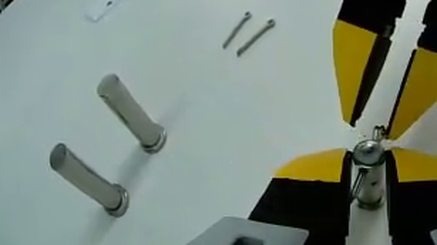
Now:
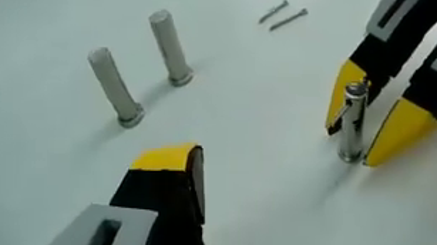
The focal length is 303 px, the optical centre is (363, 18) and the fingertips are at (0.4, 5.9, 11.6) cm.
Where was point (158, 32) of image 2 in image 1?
[111, 102]
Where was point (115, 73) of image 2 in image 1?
[78, 165]
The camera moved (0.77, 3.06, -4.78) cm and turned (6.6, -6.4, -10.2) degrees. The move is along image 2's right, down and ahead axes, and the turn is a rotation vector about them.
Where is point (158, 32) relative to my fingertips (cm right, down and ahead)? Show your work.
Same point in image 1: (111, 102)
Lens distortion: too large to triangulate
Depth ≈ 19.7 cm
Right of the camera ≈ -16.0 cm
Down from the camera ≈ 1.1 cm
From the fingertips = (right, down, depth) - fingertips = (-16.0, 1.1, 19.7) - (0.4, 5.9, 11.6) = (-16.4, -4.8, 8.1) cm
Is that point where the fingertips would close? no
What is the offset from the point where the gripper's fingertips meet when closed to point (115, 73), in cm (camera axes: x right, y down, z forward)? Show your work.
Same point in image 1: (78, 165)
Lens distortion: too large to triangulate
Depth ≈ 16.2 cm
Right of the camera ≈ -18.1 cm
Down from the camera ≈ 4.0 cm
From the fingertips = (right, down, depth) - fingertips = (-18.1, 4.0, 16.2) - (0.4, 5.9, 11.6) = (-18.5, -1.9, 4.6) cm
Is that point where the fingertips would close? no
